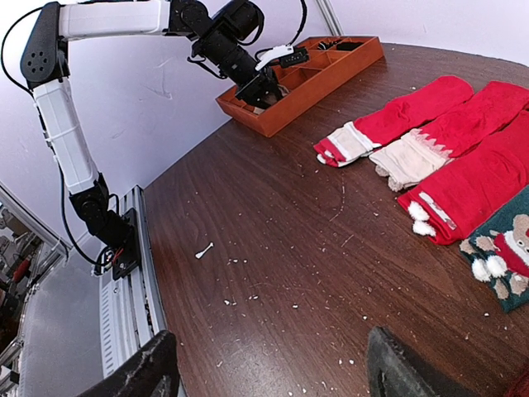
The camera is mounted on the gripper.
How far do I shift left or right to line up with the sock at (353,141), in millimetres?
right by 117
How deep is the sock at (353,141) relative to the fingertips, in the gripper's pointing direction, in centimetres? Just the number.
31.4
